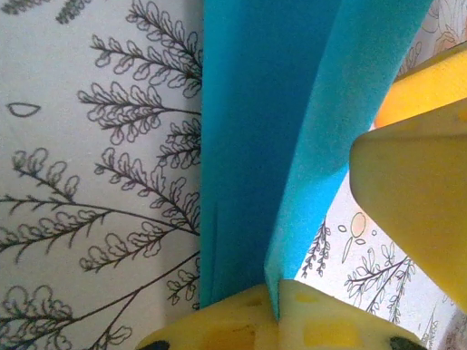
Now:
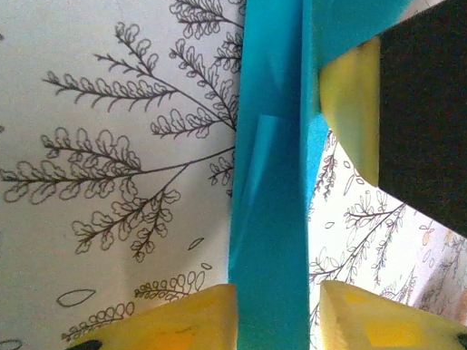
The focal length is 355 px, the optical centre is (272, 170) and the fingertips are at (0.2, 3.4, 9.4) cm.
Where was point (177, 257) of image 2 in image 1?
out of view
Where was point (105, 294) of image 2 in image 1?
out of view
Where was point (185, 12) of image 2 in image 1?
[110, 115]
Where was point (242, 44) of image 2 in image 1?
[197, 132]
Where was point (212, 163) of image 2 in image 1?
[170, 280]
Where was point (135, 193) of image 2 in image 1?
[68, 348]
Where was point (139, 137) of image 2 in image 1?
[65, 280]
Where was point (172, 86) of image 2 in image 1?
[104, 207]
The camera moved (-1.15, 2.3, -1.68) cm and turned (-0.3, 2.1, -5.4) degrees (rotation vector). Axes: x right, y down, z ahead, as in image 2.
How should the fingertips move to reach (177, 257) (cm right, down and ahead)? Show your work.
Same point in image 1: out of view, so can't triangulate
Estimated depth ≈ 8.9 cm
Right of the camera = (x - centre x) * depth / focal length = (177 - 272) * 8.9 / 355 = -2.4 cm
Down from the camera = (y - centre y) * depth / focal length = (257 - 170) * 8.9 / 355 = 2.2 cm
From the fingertips = (right, down, depth) - fingertips = (-2.4, 2.2, 8.9) - (0.2, 3.4, 9.4) = (-2.6, -1.2, -0.5) cm
Between the fingers? maybe
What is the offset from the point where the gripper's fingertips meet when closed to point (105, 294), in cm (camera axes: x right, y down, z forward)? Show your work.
Same point in image 1: out of view, so can't triangulate
Estimated depth ≈ 7.8 cm
Right of the camera = (x - centre x) * depth / focal length = (105 - 272) * 7.8 / 355 = -3.7 cm
Down from the camera = (y - centre y) * depth / focal length = (294 - 170) * 7.8 / 355 = 2.7 cm
From the fingertips = (right, down, depth) - fingertips = (-3.7, 2.7, 7.8) - (0.2, 3.4, 9.4) = (-3.9, -0.7, -1.6) cm
Between the fingers? maybe
